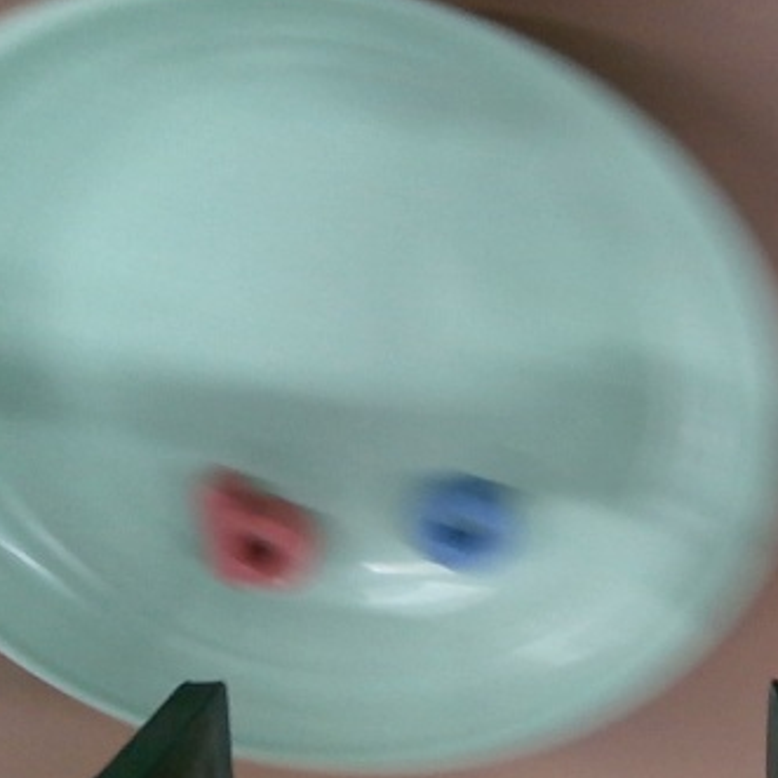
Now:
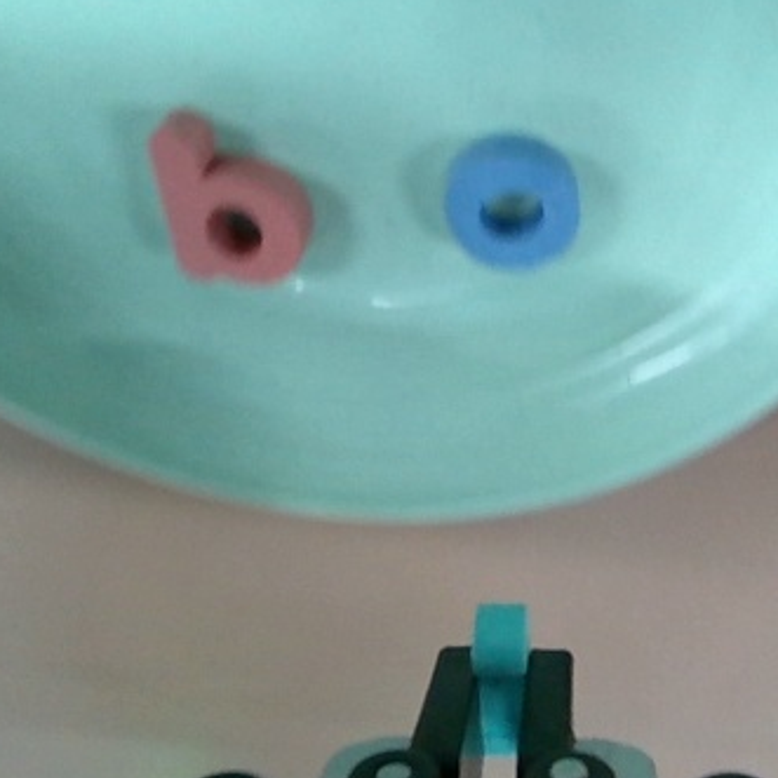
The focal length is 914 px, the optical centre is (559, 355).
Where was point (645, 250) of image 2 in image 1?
[574, 553]
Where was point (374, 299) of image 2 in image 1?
[367, 595]
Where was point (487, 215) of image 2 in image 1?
[455, 533]
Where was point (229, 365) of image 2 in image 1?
[250, 649]
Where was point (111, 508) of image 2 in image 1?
hidden
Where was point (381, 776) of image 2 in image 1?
on the gripper
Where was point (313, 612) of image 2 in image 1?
out of view
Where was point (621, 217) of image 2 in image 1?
[554, 530]
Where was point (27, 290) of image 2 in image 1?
[95, 599]
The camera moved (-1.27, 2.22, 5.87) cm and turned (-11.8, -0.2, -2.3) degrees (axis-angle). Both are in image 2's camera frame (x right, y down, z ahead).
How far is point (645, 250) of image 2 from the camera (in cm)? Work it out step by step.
Match in image 1: (574, 553)
Lens distortion: small
With the camera's turn undone = (574, 553) rotated by (11.8, 0.2, 2.3) degrees = (573, 362)
Parallax in y = 362 - 250 = 112 px
Pixels from centre = 362 - 355 = 7 px
Depth = (focal length × move down - pixels from centre × move ahead) / parallax = (914 × 2.22 - 7 × 5.87) / 112 = (2029.08 - 41.09) / 112 = 1987.99 / 112 = 17.7 cm
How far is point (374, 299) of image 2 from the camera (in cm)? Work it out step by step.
Match in image 1: (367, 595)
Lens distortion: small
With the camera's turn undone = (367, 595) rotated by (11.8, 0.2, 2.3) degrees = (371, 394)
Parallax in y = 394 - 299 = 95 px
Pixels from centre = 394 - 355 = 39 px
Depth = (focal length × move down - pixels from centre × move ahead) / parallax = (914 × 2.22 - 39 × 5.87) / 95 = (2029.08 - 228.93) / 95 = 1800.15 / 95 = 18.9 cm
